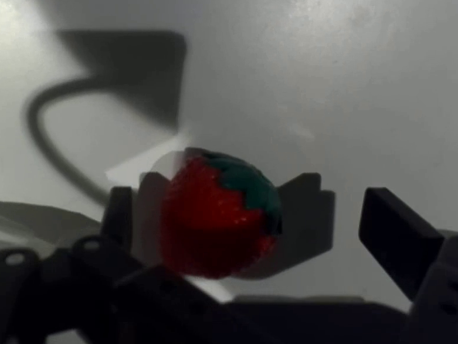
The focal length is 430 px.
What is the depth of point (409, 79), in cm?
17.8
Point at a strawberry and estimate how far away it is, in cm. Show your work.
Location: (217, 217)
Edge pixels: (219, 278), (223, 154)
Span in pixels = √((223 - 219)² + (278 - 154)²) = 124 px
True span ≈ 4.6 cm
Distance from the camera = focal length × true span / span in pixels = 430 × 4.6 / 124 = 16.0 cm
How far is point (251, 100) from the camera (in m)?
0.18
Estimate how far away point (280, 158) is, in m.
0.18
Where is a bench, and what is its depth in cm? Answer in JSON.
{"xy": [411, 76], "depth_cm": 17.8}
